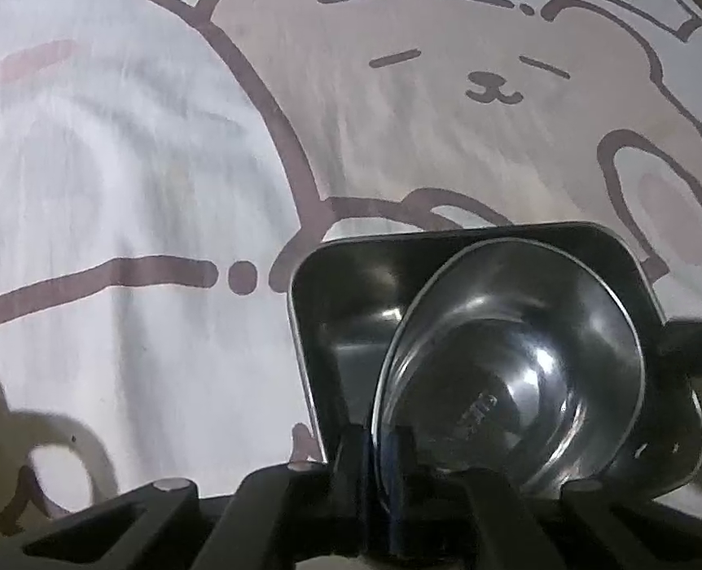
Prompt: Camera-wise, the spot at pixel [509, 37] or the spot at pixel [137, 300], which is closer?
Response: the spot at pixel [137, 300]

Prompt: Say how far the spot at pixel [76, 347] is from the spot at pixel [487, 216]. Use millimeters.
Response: 191 mm

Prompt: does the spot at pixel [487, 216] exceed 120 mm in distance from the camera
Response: yep

